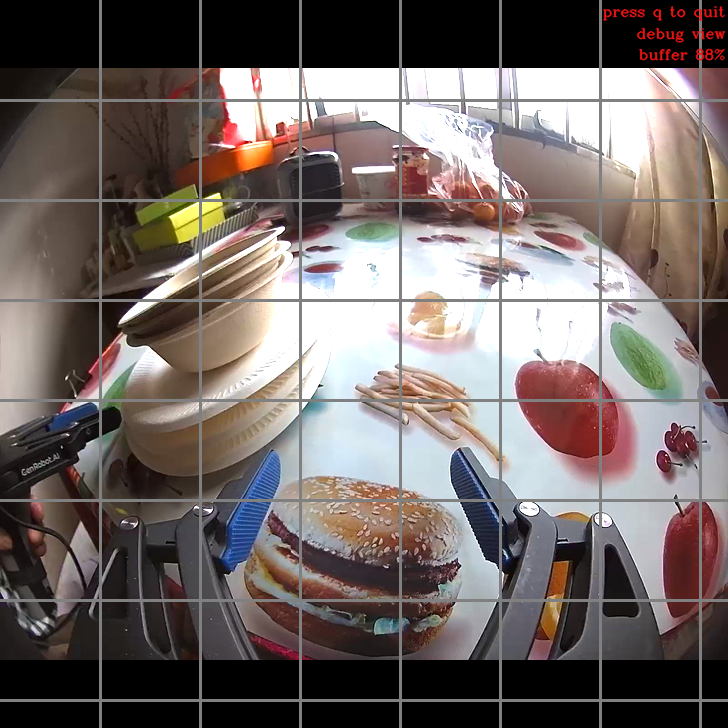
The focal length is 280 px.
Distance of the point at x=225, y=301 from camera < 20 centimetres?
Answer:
Yes
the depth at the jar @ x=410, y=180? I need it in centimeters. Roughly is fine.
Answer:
39
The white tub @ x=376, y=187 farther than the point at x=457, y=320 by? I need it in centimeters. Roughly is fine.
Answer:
24
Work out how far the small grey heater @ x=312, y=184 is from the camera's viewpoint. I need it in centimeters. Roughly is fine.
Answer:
39
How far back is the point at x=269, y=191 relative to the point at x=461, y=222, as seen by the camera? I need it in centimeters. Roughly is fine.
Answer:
26
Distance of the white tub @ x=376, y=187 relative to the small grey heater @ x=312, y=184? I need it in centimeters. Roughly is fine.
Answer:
13
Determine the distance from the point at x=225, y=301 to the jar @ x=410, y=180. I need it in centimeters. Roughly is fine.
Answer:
43
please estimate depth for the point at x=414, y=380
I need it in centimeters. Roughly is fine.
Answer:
17
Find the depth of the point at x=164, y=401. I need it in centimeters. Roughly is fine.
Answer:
15
